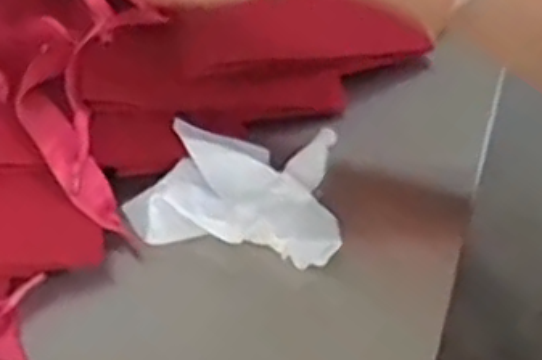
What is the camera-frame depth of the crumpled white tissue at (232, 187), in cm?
45.7
